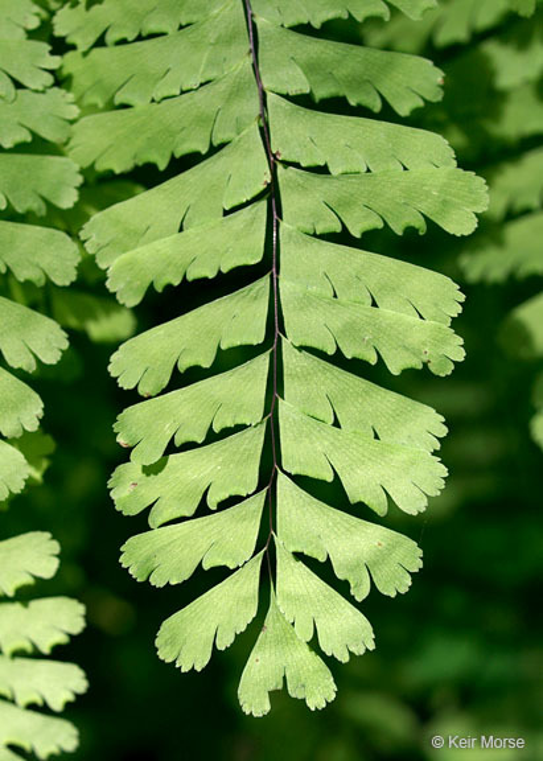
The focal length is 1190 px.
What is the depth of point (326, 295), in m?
0.111
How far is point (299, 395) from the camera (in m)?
0.111
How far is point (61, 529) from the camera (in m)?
0.154
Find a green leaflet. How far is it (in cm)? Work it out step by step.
Location: (382, 200)
Opposite edges: (284, 202), (485, 200)
Size in the image = √((485 − 284)² + (202 − 200)²) = 201 px
Real size ≈ 1.9 cm
Depth = focal length × real size ÷ size in the image = 1190 × 1.9 ÷ 201 = 11.2 cm
